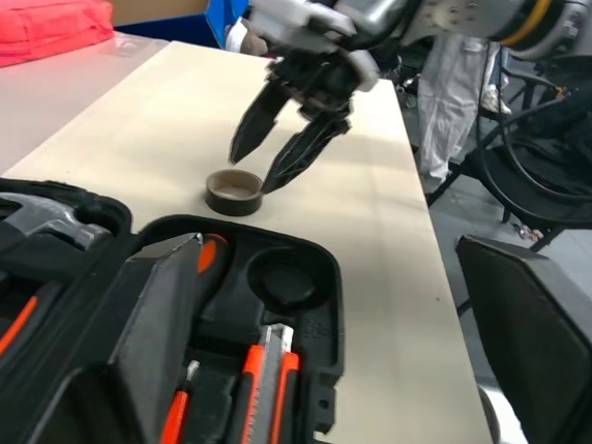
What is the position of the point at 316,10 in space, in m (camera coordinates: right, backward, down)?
(0.012, -0.240, -0.124)

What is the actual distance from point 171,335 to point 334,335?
0.17m

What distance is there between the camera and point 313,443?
0.598 ft

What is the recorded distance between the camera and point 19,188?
0.28m

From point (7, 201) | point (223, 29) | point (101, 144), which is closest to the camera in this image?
point (7, 201)

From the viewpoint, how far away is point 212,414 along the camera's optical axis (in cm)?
18.8

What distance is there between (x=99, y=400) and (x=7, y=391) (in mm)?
152

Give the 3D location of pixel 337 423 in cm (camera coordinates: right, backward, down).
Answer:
(2.2, -21.2, 10.6)

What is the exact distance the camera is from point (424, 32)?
282mm

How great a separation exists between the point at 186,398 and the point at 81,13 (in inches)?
23.85

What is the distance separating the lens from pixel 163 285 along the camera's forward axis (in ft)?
0.25

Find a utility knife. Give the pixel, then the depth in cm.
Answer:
[266,386], 19.9 cm

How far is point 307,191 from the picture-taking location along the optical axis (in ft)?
1.25

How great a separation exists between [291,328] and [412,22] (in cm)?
21.5

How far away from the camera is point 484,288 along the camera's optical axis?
0.295 feet

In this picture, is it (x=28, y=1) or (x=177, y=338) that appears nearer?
(x=177, y=338)

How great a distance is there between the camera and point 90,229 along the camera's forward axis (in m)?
0.26

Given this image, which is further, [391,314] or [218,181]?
[218,181]

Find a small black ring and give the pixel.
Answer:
[233, 191]
